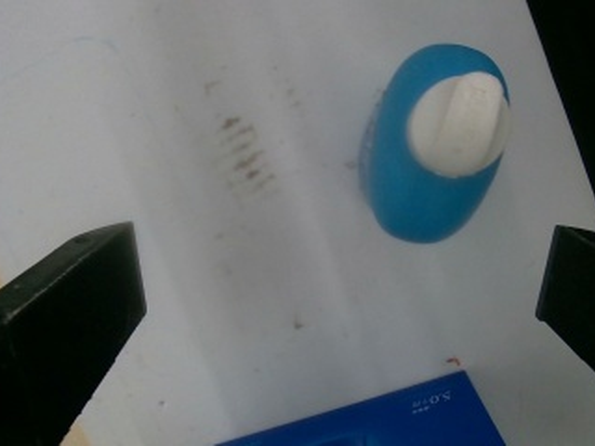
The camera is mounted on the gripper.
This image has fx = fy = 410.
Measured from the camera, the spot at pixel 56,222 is 36.3 centimeters away.
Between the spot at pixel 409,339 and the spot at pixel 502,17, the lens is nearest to the spot at pixel 502,17.
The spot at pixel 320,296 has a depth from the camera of 34.5 centimeters.
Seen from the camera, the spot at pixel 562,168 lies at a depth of 30.6 centimeters.
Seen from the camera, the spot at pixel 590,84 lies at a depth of 30.4 centimeters.
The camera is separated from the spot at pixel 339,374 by 35.4 centimeters.
